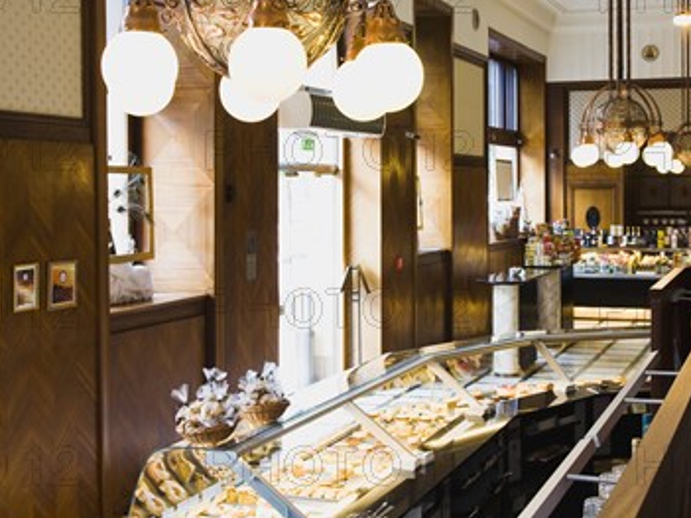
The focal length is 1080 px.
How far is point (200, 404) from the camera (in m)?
3.717
